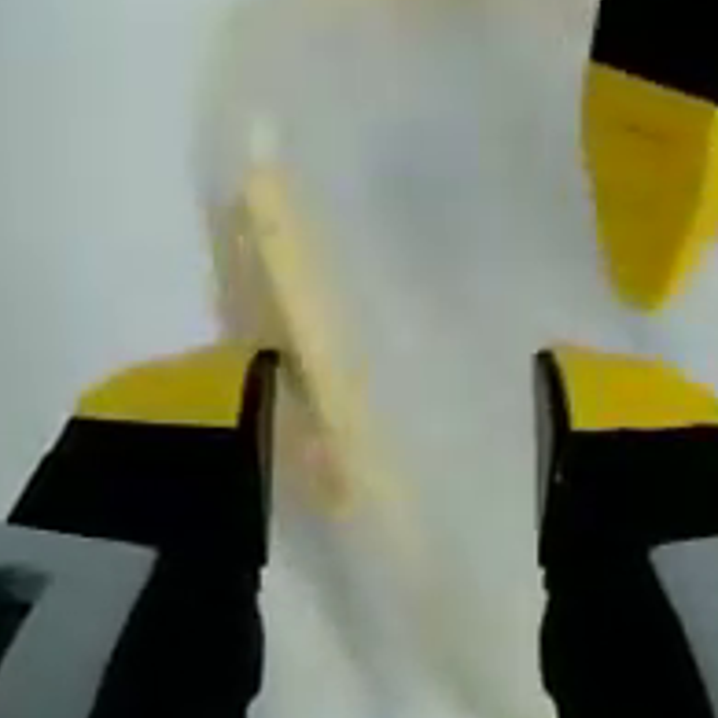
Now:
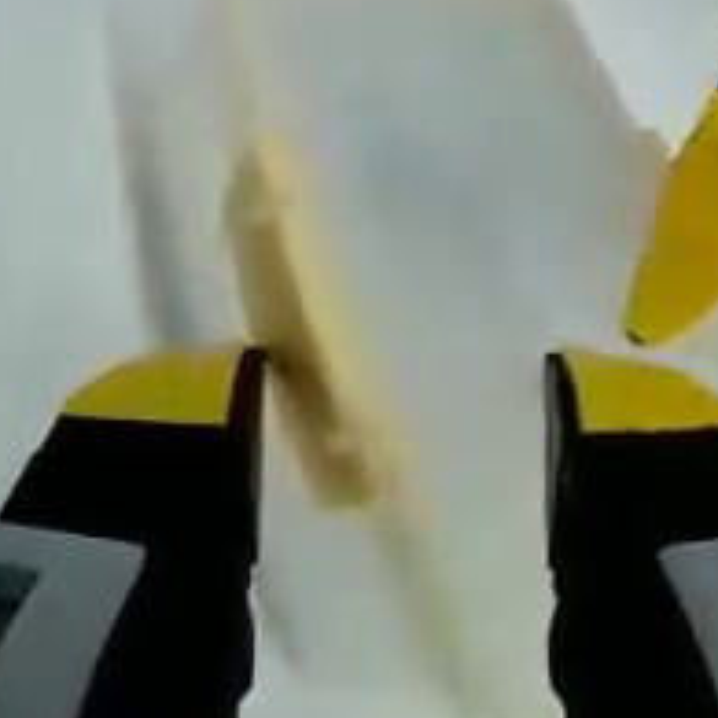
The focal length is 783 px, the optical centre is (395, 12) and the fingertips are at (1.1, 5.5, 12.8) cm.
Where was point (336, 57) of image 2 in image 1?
[331, 88]
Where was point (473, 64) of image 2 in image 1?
[476, 80]
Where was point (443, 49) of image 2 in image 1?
[442, 72]
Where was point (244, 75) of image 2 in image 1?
[238, 122]
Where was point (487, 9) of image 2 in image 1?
[495, 11]
